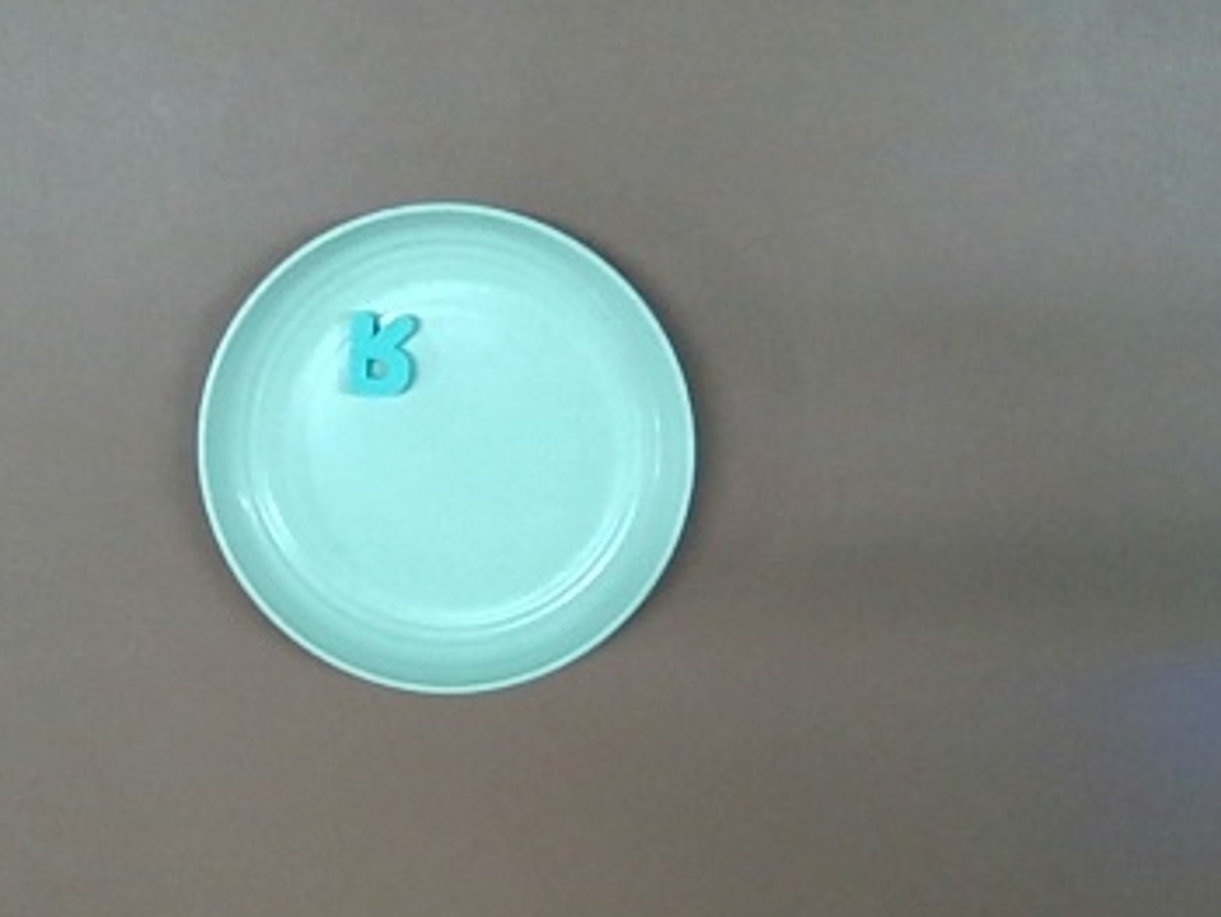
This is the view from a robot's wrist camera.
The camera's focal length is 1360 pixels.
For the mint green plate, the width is 20.2 centimetres.
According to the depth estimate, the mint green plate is 57.0 centimetres from the camera.
